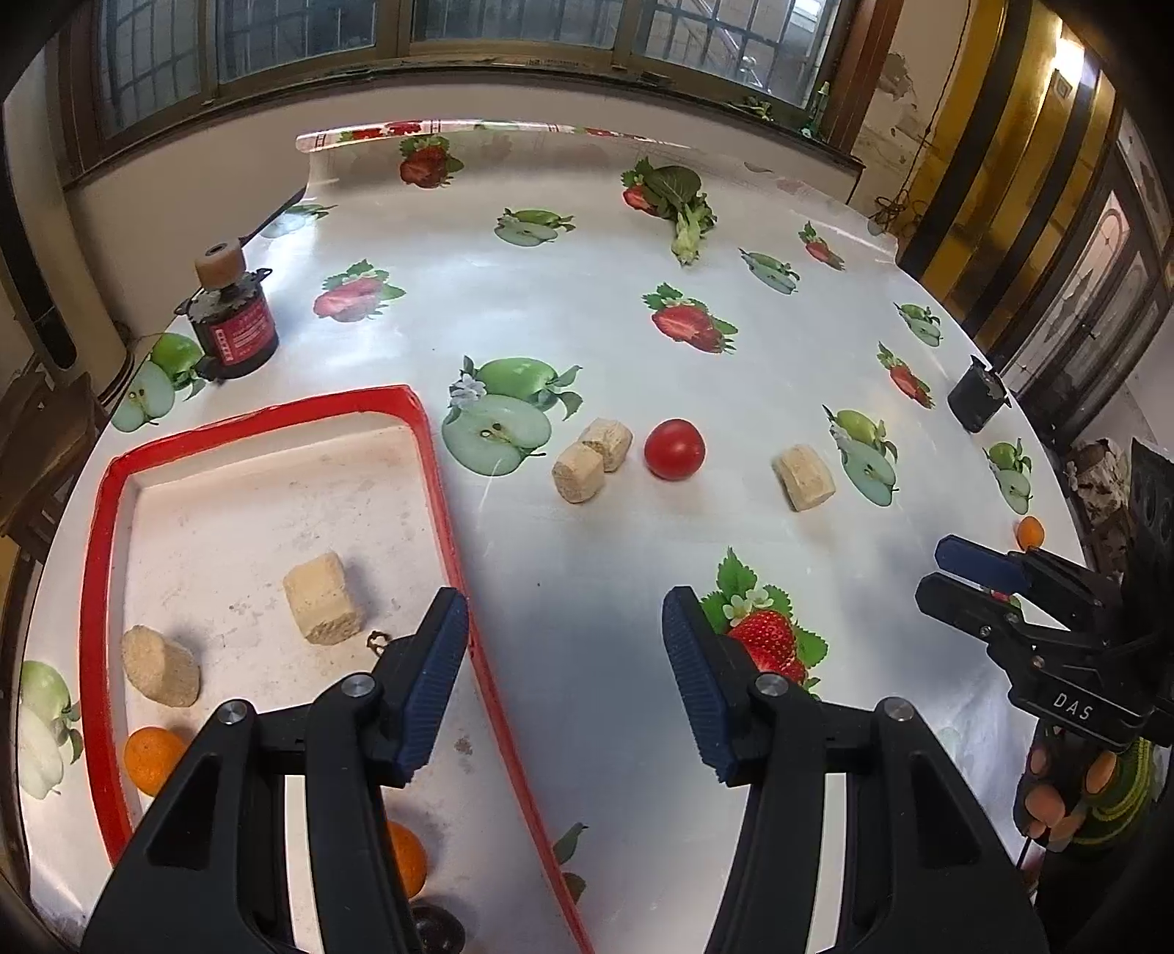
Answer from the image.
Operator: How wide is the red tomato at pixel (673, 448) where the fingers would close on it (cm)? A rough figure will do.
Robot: Just about 3 centimetres.
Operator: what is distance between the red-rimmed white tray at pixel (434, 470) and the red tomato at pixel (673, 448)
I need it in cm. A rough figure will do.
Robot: Somewhere around 12 centimetres.
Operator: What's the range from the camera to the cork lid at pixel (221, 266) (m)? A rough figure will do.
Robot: It's 0.19 metres away.
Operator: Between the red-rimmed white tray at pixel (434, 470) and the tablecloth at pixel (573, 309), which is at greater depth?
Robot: I'd go with the tablecloth.
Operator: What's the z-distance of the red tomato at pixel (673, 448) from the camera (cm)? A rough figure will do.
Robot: It's about 23 centimetres away.
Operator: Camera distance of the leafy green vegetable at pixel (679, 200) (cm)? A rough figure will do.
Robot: Roughly 43 centimetres from the viewpoint.
